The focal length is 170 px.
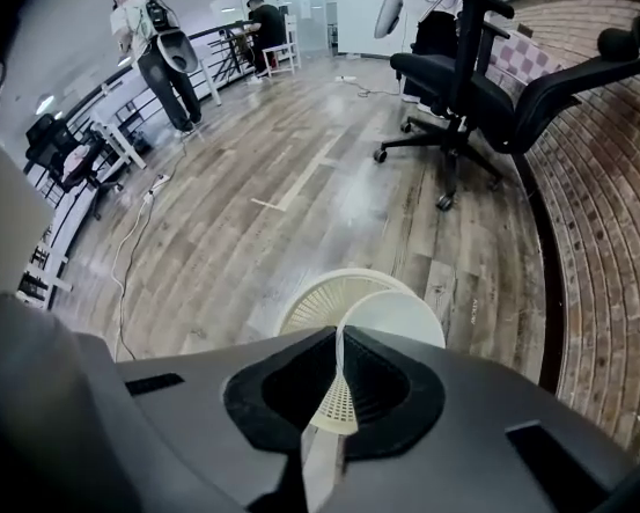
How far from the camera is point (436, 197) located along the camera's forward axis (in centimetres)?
63.8

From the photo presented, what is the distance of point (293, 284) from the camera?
0.584 metres

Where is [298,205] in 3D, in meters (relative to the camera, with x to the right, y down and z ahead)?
(-0.094, -0.212, 0.710)

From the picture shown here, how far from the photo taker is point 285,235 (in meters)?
0.661

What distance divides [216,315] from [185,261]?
1.019 feet

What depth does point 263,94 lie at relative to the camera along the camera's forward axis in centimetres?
143.2

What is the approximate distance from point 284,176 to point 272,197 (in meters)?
0.137

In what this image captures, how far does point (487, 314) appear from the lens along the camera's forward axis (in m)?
0.433

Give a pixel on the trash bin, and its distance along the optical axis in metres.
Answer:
(309, 303), 0.332 metres

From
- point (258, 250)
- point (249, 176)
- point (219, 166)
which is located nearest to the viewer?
point (258, 250)

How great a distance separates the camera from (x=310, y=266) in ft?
1.965

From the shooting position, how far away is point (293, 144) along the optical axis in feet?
2.967

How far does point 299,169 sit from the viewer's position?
803 mm

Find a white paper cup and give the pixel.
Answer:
[403,321]

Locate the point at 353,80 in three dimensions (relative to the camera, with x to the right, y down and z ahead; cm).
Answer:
(33.1, -197.1, 137.7)

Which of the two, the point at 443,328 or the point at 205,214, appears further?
the point at 205,214

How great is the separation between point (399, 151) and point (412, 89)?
89.1 centimetres

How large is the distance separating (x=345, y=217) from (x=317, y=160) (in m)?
0.391

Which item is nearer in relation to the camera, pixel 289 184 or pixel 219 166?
pixel 289 184
